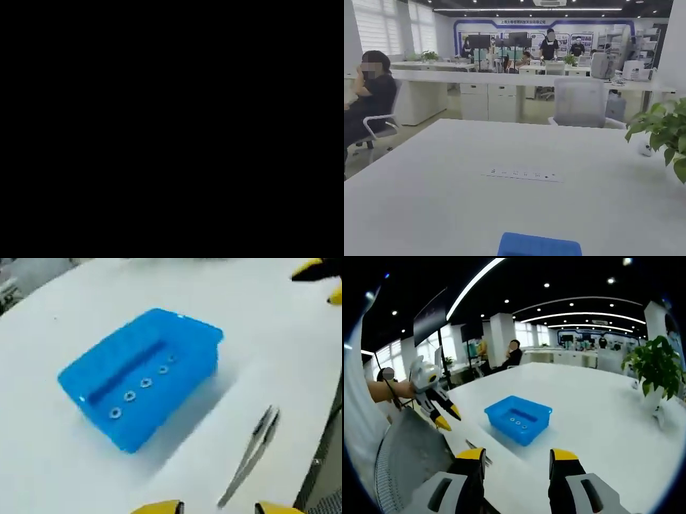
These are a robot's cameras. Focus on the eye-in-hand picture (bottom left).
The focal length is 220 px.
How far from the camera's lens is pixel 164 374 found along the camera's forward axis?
0.901ft

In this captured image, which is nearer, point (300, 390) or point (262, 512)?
point (262, 512)

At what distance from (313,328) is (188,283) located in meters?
0.311

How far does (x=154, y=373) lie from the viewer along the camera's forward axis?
0.281 m

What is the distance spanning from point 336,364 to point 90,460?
34.8cm

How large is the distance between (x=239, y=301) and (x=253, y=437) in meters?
0.298

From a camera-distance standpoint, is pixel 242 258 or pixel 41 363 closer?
pixel 41 363

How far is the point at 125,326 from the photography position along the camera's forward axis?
27.2 cm

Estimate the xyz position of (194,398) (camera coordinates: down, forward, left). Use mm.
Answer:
(15, 247, -28)

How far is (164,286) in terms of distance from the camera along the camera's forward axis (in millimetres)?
490

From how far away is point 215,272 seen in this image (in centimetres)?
52.7

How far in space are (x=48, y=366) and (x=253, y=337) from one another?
0.353 metres

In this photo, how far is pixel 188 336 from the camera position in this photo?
0.278 m

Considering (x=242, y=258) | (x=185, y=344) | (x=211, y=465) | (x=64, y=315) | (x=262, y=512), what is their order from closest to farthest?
(x=262, y=512)
(x=211, y=465)
(x=185, y=344)
(x=64, y=315)
(x=242, y=258)

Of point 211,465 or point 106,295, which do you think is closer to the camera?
point 211,465

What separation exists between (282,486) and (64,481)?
0.223 metres

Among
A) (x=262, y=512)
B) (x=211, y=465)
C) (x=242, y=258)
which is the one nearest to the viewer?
(x=262, y=512)

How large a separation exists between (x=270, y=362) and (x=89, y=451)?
254 mm

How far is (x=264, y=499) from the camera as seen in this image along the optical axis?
15.8 cm

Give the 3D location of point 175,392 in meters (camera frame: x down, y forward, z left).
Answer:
(0.007, 0.223, -0.005)

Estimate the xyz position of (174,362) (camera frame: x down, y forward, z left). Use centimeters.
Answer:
(-3.2, 28.9, -0.4)

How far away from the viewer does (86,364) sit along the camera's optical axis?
25.0 cm

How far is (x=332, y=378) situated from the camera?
0.231m
